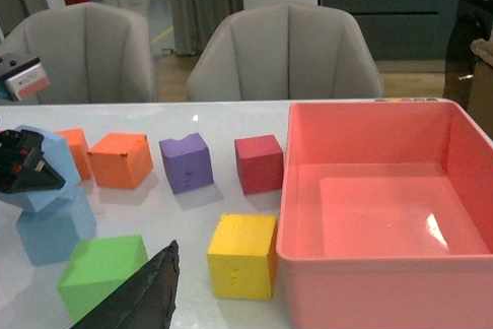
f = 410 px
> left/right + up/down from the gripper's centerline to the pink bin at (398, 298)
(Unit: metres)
Adjust 0.078 metres to the right and 0.204 metres down.
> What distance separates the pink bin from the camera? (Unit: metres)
Around 0.344 metres.
